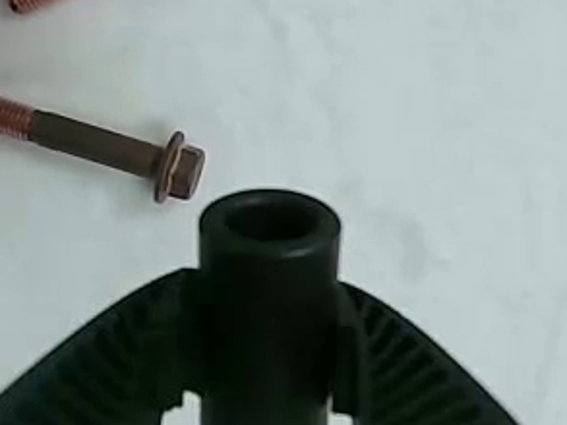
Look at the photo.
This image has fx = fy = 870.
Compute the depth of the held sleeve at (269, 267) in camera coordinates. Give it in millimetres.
123 mm
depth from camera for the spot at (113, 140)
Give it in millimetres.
237 mm
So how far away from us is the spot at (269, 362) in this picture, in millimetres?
130 mm
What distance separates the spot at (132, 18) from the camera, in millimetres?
250 mm
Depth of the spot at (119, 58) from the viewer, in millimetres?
249 mm
